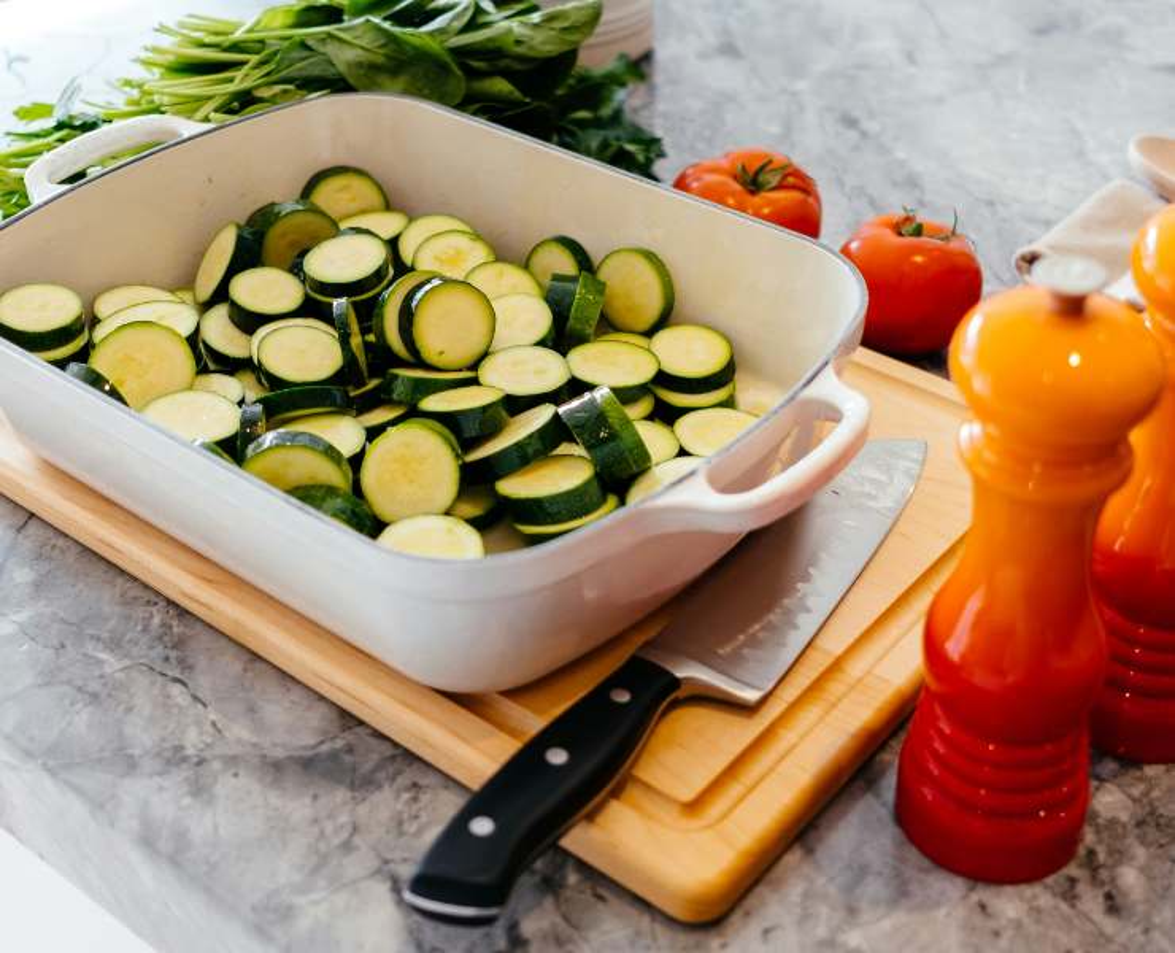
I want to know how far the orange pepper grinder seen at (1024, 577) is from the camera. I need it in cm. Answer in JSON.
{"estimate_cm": 71.9}
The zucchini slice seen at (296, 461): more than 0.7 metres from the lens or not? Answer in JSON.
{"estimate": true}
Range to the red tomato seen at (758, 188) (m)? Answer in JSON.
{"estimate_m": 1.194}
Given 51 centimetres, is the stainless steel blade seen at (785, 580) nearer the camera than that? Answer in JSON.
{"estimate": false}
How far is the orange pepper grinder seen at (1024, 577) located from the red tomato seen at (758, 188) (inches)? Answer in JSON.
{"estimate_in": 20.2}
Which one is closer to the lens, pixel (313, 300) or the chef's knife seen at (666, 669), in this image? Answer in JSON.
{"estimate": "chef's knife seen at (666, 669)"}
